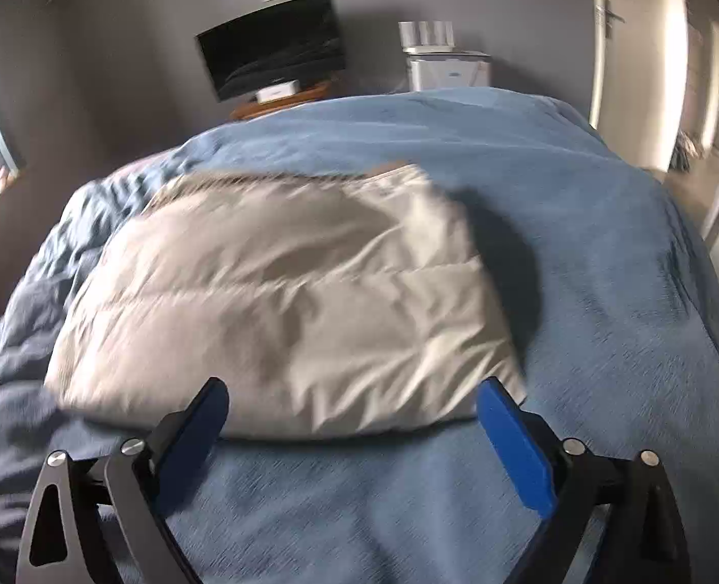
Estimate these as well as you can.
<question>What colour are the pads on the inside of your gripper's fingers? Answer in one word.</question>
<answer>Blue</answer>
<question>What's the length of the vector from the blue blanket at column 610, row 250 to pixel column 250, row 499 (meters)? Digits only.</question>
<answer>0.425</answer>
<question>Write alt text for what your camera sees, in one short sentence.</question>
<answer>A puffy beige item of fabric lies on a bed in front of a robot gripper.</answer>
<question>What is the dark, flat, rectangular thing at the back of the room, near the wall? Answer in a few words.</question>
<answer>A flat-screen TV</answer>
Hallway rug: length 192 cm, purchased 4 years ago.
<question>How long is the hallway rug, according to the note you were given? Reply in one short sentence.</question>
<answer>The hallway rug is 192 cm long.</answer>
